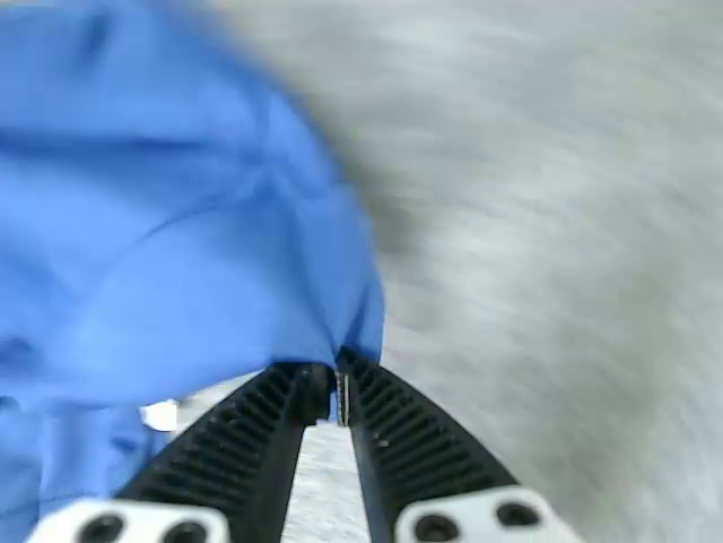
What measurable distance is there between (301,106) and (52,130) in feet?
0.267

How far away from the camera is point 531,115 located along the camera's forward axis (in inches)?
7.27

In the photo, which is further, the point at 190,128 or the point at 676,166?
the point at 676,166

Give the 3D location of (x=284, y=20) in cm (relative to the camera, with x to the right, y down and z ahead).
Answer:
(-2.2, -8.2, 17.3)

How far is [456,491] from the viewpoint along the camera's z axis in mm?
82

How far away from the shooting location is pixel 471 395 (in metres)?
0.234

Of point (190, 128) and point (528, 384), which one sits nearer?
point (190, 128)

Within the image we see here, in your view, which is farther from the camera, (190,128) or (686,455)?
(686,455)

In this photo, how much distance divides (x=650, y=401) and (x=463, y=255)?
4.58 inches

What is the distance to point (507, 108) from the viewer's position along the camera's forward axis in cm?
18.3

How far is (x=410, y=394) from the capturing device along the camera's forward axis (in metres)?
0.109

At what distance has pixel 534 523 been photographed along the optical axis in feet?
0.241

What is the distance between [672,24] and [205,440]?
0.637ft

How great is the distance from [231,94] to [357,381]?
101 millimetres

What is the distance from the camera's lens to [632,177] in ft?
0.636

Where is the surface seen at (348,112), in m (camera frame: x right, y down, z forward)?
(0.000, -0.055, 0.185)

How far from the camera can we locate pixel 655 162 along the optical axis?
0.629 feet
